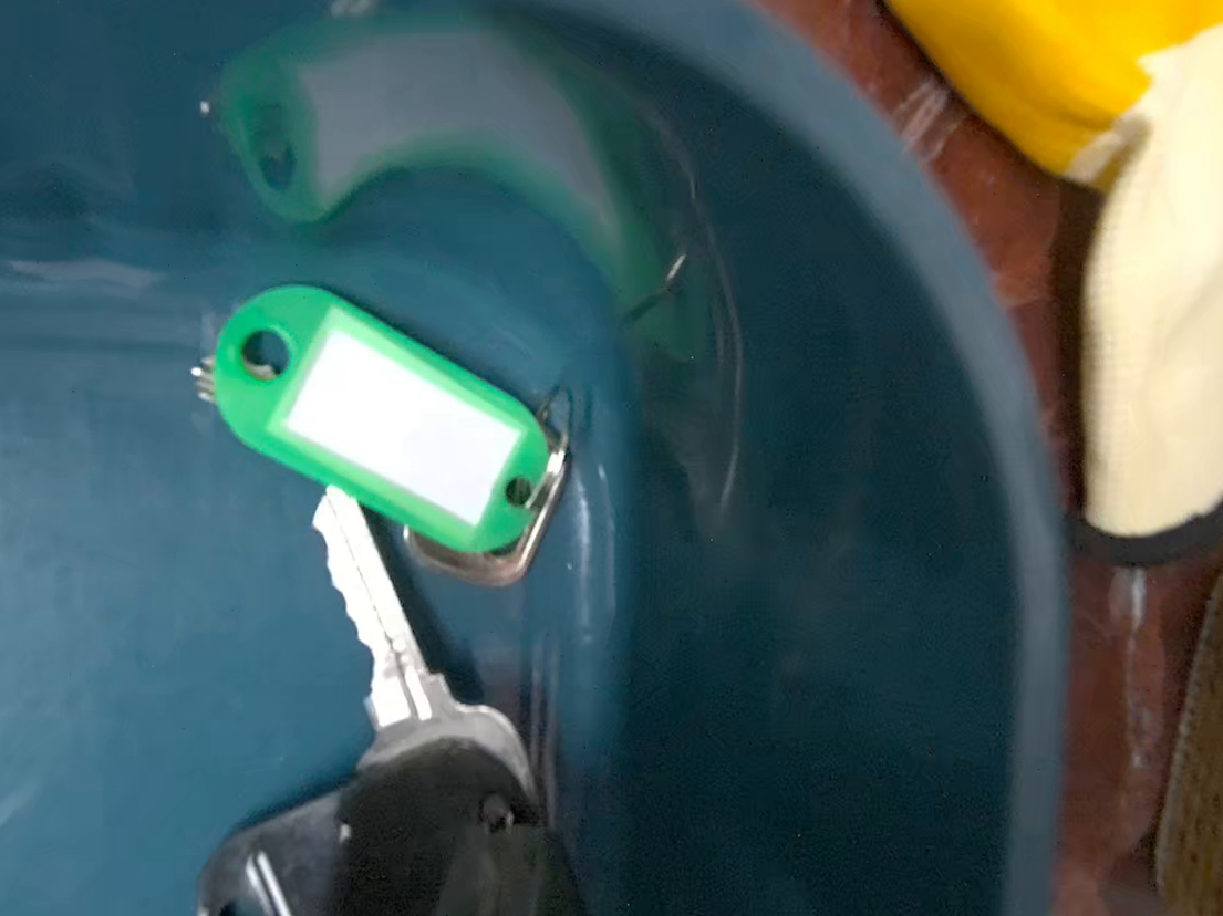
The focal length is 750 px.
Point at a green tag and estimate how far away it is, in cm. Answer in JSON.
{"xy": [403, 418], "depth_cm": 10.2}
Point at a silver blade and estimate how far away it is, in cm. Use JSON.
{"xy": [373, 616], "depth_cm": 10.7}
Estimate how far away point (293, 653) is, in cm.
10.5
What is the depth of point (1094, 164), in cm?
12.0
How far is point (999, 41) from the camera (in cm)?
11.2
